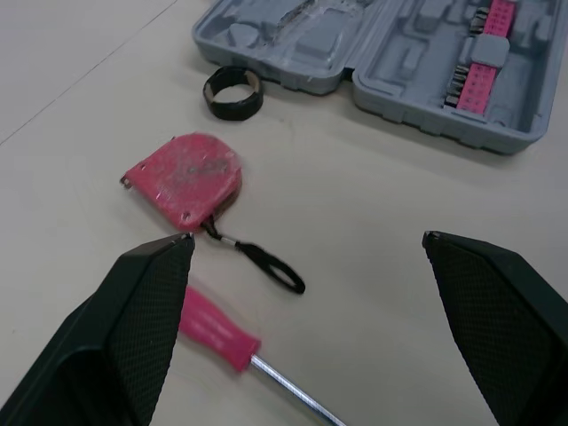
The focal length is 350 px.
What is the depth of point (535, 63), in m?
0.233
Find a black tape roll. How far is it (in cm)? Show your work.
Location: (227, 75)
Opposite edges: (203, 93), (263, 93)
Size in pixels = 263 - 203 = 60 px
True size ≈ 4.3 cm
Depth = focal length · true size / size in pixels = 350 · 4.3 / 60 = 25.1 cm
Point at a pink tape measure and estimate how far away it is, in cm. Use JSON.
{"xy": [190, 179], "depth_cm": 20.6}
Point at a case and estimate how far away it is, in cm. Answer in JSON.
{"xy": [399, 49], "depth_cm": 24.3}
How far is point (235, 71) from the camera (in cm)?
26.4
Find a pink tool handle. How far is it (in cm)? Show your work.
Location: (204, 323)
Opposite edges: (203, 344), (225, 316)
Size in pixels = √((225 - 203)² + (344 - 316)²) = 36 px
True size ≈ 1.7 cm
Depth = focal length · true size / size in pixels = 350 · 1.7 / 36 = 16.5 cm
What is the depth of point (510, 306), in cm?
6.6
